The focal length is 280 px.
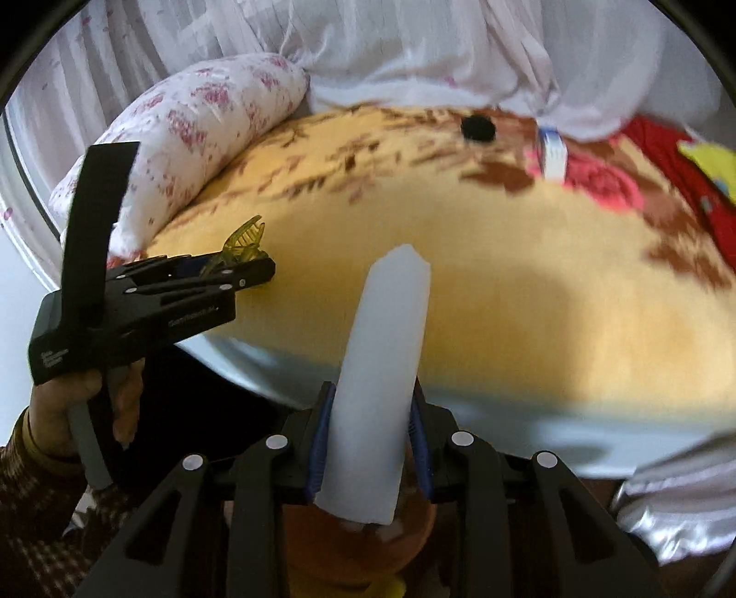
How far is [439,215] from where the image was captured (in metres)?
0.232

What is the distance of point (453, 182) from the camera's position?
30.7cm

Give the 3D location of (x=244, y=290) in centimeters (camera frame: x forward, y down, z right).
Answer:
(22.3, -2.4, -10.8)

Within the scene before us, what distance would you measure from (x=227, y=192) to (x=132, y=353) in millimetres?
412

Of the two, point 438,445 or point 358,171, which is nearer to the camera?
point 438,445

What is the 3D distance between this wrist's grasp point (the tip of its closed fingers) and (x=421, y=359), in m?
0.055

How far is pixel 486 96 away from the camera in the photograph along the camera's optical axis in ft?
1.446

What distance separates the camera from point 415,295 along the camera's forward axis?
0.416 feet

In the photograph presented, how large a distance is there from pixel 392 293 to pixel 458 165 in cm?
30.3

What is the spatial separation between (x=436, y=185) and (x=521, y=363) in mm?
245

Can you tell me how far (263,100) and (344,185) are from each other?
0.392 meters

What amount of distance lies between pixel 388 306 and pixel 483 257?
3.96 inches

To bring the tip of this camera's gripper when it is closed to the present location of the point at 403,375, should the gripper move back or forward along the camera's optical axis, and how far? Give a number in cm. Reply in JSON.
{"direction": "back", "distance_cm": 2.1}

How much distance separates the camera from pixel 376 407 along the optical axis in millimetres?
99

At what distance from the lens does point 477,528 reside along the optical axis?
0.044 metres

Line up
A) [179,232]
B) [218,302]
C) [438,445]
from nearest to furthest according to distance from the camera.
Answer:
1. [438,445]
2. [218,302]
3. [179,232]

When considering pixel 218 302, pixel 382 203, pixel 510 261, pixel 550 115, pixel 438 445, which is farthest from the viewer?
pixel 550 115

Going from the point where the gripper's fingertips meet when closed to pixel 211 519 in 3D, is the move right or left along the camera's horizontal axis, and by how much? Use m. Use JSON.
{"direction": "left", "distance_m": 0.043}

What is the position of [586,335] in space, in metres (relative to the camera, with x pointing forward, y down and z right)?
(0.134, 0.010, 0.130)

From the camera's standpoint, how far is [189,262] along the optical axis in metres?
0.180

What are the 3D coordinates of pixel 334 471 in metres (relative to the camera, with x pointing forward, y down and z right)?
(0.090, 0.054, -0.013)

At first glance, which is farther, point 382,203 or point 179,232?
point 179,232

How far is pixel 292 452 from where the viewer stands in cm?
7.4

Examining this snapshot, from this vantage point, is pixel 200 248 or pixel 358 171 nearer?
pixel 200 248

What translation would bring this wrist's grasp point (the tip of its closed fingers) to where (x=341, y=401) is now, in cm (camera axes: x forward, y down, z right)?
(-2.7, -0.6, -1.2)

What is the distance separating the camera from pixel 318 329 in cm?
20.0

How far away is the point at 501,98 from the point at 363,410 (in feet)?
2.235
